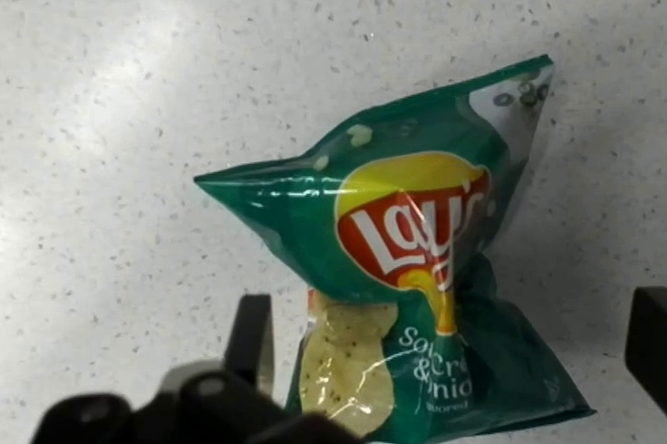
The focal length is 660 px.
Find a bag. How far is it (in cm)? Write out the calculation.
Position in the image: (426, 363)
Edges: (370, 109), (468, 434)
Span in pixels = √((468 - 370)² + (434 - 109)²) = 339 px
Actual span ≈ 11.3 cm
Distance from the camera = focal length · actual span / span in pixels = 660 · 11.3 / 339 = 22.0 cm
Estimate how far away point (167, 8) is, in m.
0.267
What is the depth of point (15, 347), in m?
0.294
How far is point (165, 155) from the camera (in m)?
0.278
